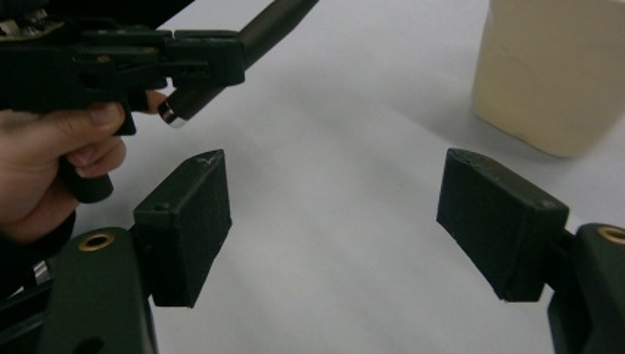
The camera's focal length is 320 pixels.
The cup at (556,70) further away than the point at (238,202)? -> No.
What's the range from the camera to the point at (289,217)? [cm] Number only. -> 23.5
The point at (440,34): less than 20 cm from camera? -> No.
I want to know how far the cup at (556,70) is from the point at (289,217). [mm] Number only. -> 180
